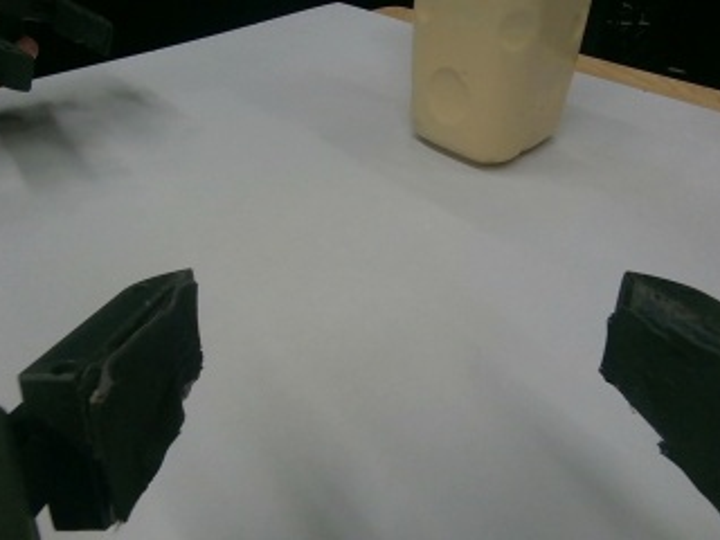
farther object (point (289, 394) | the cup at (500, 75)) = cup at (500, 75)
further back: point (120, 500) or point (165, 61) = point (165, 61)
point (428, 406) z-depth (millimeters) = 187
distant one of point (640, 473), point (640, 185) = point (640, 185)
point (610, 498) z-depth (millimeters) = 159
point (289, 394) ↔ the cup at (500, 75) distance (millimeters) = 202
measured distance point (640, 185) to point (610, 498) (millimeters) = 202
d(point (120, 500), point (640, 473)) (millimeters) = 165
